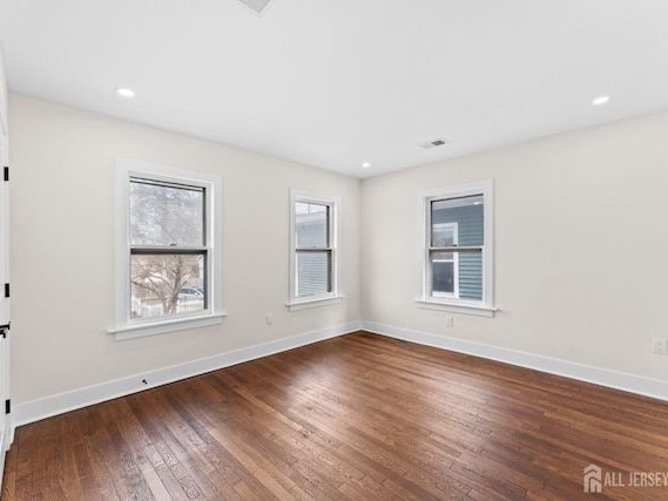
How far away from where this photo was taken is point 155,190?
3236 mm

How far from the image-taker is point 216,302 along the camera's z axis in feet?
11.7

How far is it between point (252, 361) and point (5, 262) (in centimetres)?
241

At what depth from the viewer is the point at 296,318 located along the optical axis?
441cm

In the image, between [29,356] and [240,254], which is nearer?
[29,356]

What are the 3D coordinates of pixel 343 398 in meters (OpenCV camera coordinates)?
(0.08, 1.32, 2.87)

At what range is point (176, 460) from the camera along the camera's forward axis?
2.02 metres

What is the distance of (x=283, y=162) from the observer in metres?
4.26

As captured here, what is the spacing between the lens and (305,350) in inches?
167

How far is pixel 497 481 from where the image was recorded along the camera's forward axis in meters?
1.83

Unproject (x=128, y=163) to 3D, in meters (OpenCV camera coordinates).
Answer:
(-1.91, -0.80, 2.97)

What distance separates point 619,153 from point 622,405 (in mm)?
2268

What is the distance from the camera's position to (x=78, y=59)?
2.06 m

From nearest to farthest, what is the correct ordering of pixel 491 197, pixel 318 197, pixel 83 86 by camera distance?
1. pixel 83 86
2. pixel 491 197
3. pixel 318 197

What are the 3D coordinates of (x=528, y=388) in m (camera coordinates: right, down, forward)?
(1.83, 1.30, 3.04)

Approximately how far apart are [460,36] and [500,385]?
9.74 ft

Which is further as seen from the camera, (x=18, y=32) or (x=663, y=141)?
(x=663, y=141)

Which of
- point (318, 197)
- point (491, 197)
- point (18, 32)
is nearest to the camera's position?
point (18, 32)

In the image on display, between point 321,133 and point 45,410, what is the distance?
339cm

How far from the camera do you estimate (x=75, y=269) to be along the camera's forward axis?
2.69 metres

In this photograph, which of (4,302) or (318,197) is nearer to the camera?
(4,302)

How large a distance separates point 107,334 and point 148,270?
0.67 m

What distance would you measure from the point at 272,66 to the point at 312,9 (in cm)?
58
